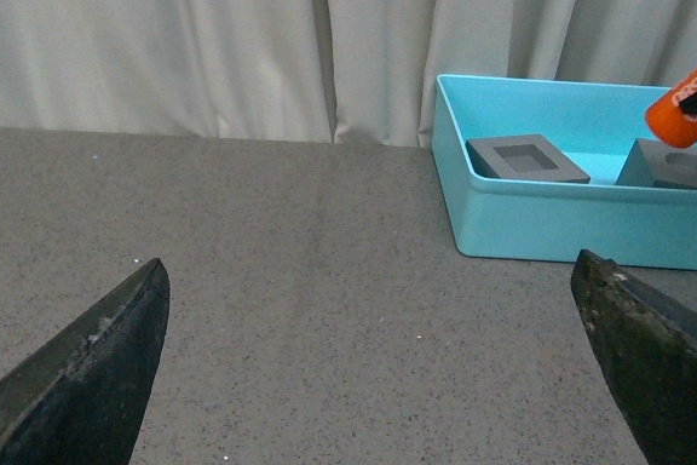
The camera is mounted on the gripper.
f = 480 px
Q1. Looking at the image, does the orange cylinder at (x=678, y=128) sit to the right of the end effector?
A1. yes

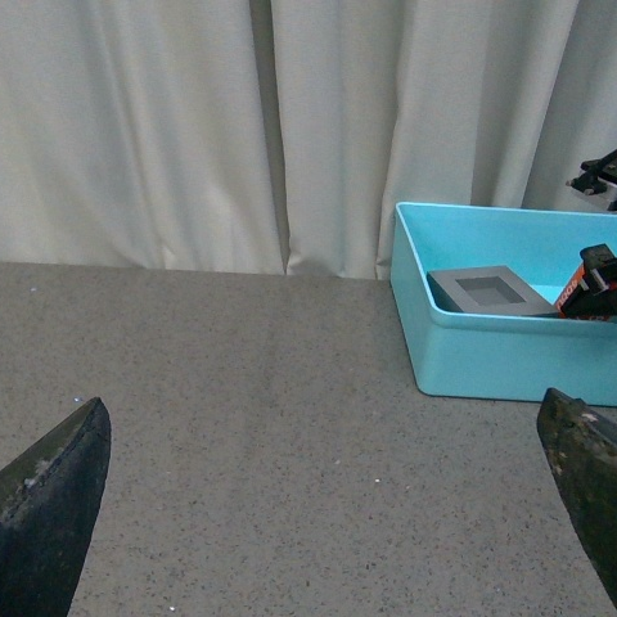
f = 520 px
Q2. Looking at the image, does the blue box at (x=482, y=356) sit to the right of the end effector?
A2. yes

